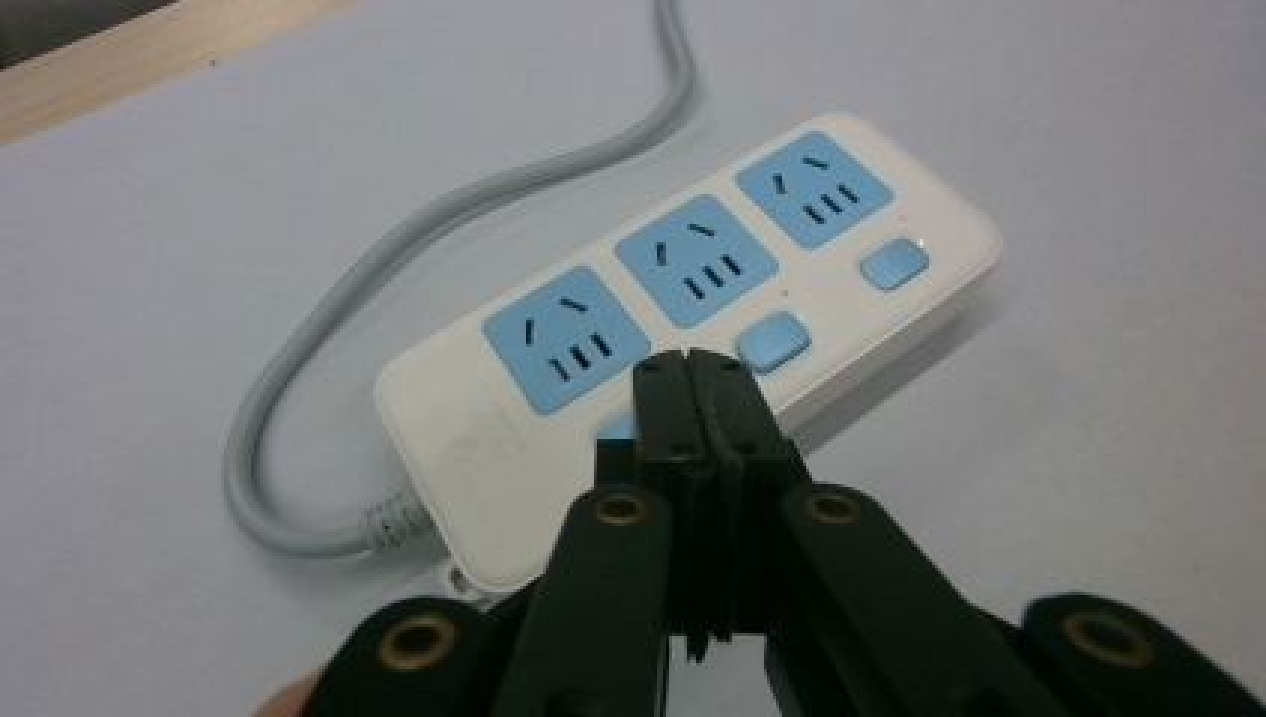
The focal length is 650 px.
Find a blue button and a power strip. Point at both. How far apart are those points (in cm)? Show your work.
Blue button: at (891, 267), depth ≈ 17.3 cm
Power strip: at (801, 264), depth ≈ 17.5 cm
Offset across the image ≈ 2.4 cm
Depth offset = 17.5 − 17.3 = 0.2 cm
Distance = √(offset across the image² + depth offset²) = √(2.4² + 0.2²) = 2.4 cm
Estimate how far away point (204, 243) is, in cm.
23.2
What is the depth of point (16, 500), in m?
0.189
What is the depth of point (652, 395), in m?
0.097
